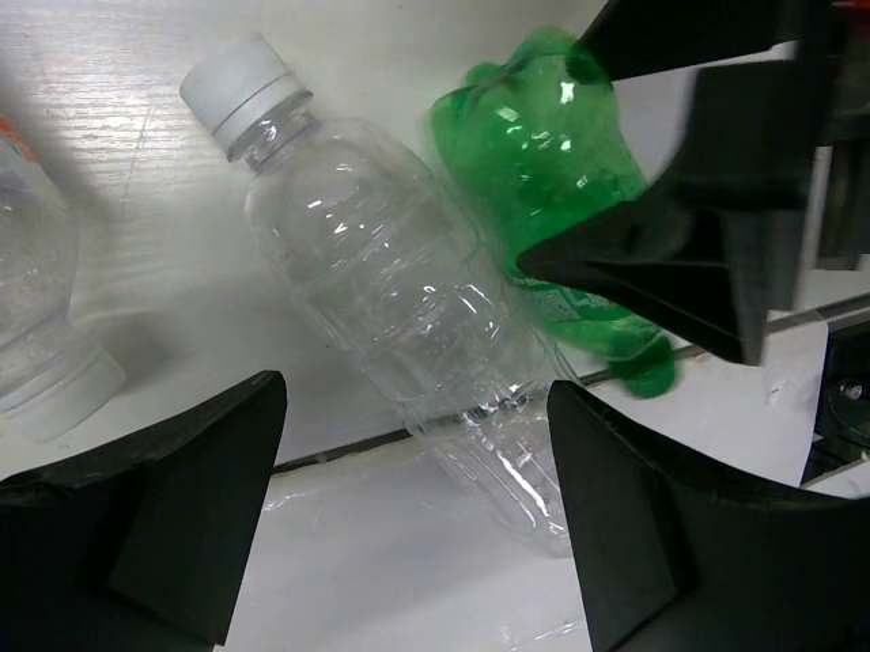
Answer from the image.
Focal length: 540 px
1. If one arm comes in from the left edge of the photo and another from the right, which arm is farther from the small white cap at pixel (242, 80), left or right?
Right.
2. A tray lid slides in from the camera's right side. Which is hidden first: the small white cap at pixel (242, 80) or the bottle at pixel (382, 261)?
The bottle.
